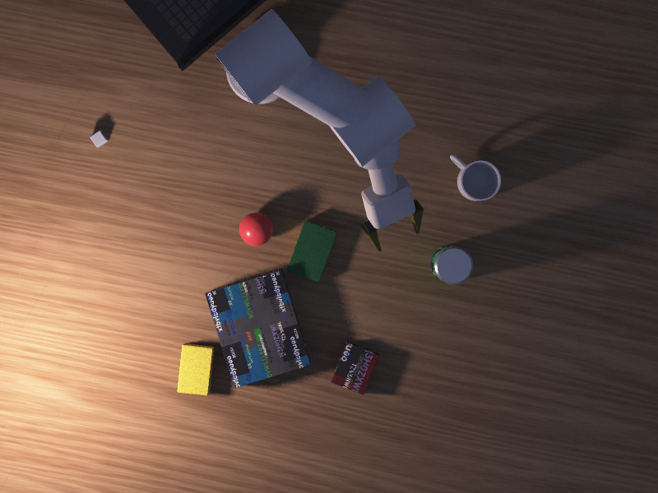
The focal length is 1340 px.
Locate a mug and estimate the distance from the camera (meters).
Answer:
(477,179), 2.666 meters

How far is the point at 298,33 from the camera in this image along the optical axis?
266.2 centimetres

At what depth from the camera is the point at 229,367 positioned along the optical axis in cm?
262.7

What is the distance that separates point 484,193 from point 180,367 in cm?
69.6

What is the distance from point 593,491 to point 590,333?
1.050ft

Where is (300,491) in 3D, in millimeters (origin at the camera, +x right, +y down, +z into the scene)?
(-57, 494, 2686)

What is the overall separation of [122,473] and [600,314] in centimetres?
101.2

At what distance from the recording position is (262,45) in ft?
6.39

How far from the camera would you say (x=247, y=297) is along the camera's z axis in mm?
2623

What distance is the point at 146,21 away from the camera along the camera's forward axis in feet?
8.69

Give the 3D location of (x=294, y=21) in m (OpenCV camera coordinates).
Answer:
(-0.070, -0.448, 2.662)

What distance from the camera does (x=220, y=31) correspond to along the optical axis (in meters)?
2.50

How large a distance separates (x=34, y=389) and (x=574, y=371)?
1083 millimetres

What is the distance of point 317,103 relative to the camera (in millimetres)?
2033

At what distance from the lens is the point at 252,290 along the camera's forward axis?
2.62m
